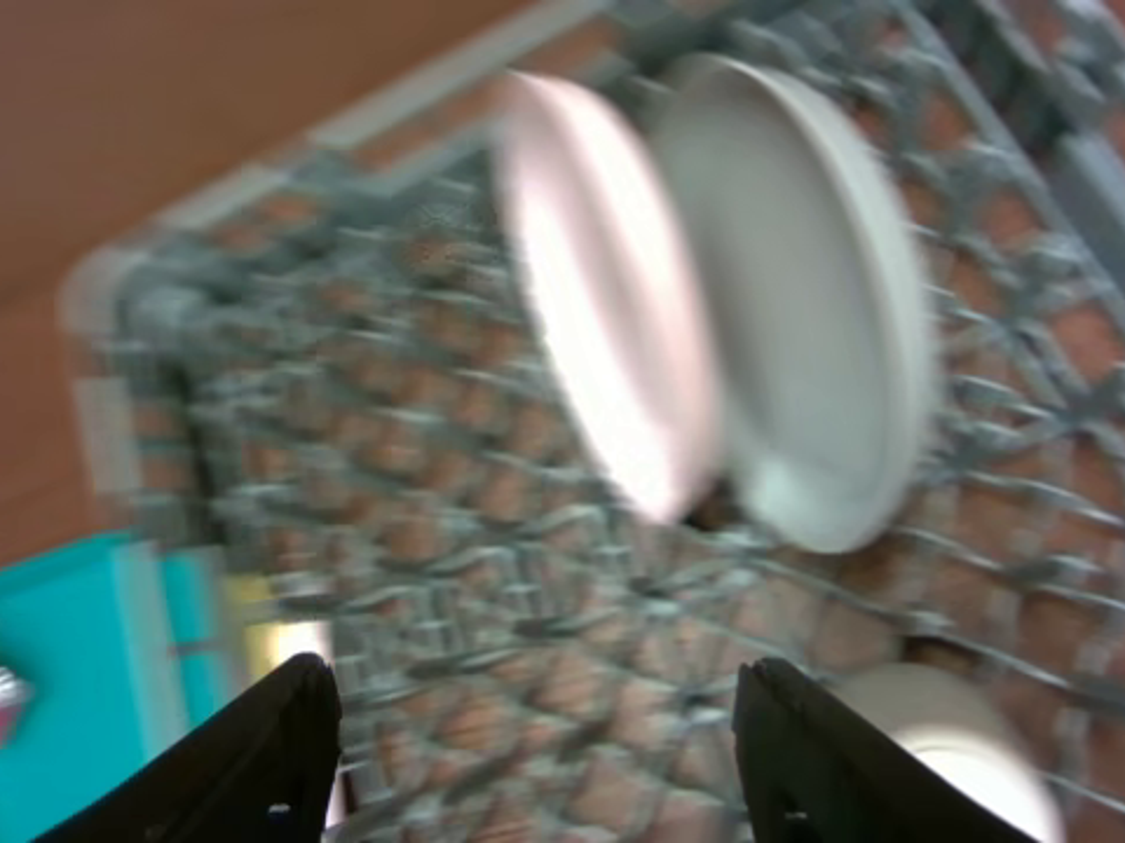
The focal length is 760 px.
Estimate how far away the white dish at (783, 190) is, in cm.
24.0
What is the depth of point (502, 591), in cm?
40.3
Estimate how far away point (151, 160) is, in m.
0.519
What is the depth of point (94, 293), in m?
0.420
